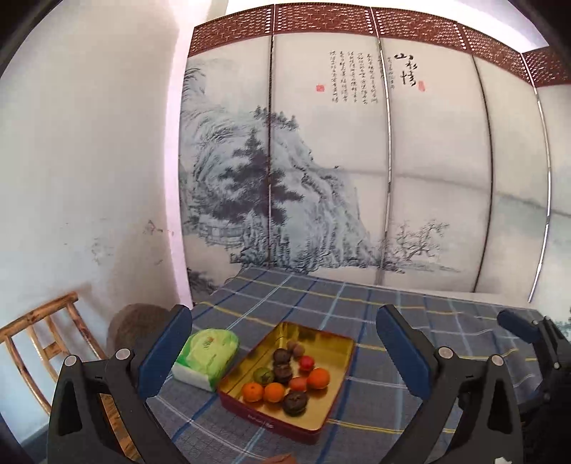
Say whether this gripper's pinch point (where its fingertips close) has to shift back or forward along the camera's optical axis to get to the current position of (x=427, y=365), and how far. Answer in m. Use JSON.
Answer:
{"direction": "back", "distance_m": 0.073}

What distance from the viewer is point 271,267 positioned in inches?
36.20

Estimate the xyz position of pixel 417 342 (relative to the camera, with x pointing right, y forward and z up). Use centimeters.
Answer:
(5.4, 7.1, -4.0)

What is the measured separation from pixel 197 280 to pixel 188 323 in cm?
111.6

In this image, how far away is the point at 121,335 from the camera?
26.35 inches

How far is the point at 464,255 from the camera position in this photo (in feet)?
2.308

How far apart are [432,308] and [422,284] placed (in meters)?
0.269

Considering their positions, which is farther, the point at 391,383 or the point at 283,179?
the point at 283,179

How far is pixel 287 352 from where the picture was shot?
401 mm

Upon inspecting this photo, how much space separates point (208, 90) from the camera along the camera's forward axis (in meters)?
0.823

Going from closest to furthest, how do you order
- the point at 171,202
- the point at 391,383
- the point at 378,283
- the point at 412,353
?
the point at 412,353 < the point at 391,383 < the point at 378,283 < the point at 171,202

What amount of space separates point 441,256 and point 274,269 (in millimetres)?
716

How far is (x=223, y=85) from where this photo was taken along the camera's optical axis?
0.803 meters

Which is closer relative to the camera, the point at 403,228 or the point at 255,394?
the point at 255,394

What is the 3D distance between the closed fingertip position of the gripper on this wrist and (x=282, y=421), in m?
0.223

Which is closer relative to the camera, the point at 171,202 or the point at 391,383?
the point at 391,383

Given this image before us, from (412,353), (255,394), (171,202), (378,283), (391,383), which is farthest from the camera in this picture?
(171,202)

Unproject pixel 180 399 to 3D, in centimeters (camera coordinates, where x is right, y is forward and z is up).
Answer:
(-18.0, 28.0, -27.2)

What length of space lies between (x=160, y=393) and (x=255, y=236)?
75.2 centimetres

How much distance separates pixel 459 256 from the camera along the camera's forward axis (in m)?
0.714

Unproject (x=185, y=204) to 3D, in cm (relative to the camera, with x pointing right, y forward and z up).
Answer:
(-49.4, 101.0, 19.1)

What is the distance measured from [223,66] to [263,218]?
0.785m

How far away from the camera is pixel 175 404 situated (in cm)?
26.6

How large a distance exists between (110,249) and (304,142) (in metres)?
0.934

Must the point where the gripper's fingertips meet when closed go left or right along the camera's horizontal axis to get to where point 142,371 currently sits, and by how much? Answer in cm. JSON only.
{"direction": "left", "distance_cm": 4.9}

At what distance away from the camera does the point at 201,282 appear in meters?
1.116

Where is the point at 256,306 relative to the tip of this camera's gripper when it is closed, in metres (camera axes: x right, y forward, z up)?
(-0.080, 0.491, -0.149)
